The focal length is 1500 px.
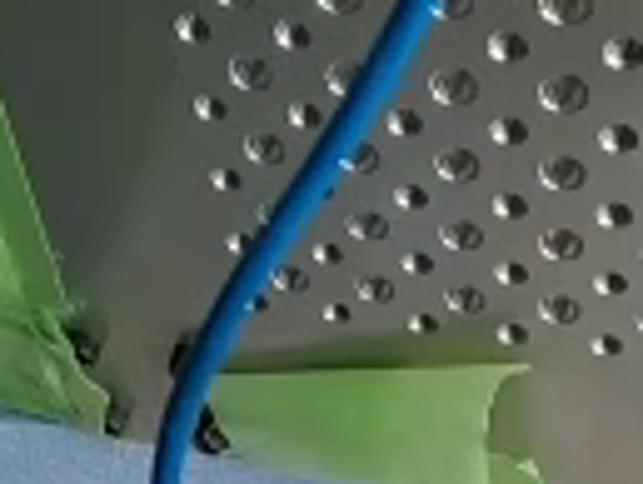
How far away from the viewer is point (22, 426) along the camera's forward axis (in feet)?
1.411

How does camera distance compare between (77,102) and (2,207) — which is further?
(2,207)

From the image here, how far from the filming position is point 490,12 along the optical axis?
0.279 meters

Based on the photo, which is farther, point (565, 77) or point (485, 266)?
point (485, 266)

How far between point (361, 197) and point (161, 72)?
1.95 inches

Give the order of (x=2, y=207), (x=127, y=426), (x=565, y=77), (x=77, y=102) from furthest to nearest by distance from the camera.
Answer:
(x=127, y=426), (x=2, y=207), (x=77, y=102), (x=565, y=77)

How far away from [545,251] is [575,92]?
0.140 feet

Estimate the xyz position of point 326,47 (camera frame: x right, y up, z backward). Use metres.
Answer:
(0.001, 0.037, -0.292)

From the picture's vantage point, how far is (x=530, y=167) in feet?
0.998

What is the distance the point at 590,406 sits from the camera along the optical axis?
0.355 meters

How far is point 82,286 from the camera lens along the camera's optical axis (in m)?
0.370

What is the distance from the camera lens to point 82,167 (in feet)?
1.107

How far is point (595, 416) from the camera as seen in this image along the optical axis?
0.358m

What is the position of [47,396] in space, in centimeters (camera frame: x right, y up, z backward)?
(-7.6, -4.3, -41.0)

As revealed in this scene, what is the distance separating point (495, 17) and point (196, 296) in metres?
0.115

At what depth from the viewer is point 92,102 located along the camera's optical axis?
0.321 meters

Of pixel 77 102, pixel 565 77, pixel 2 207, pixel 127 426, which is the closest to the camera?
pixel 565 77

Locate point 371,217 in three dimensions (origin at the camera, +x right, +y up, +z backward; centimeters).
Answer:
(1.1, 0.5, -33.2)

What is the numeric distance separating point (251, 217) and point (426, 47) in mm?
65

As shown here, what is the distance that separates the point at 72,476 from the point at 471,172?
184 mm

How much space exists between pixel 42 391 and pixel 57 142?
0.101 meters

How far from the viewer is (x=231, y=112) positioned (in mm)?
311

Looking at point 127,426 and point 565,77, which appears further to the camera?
point 127,426
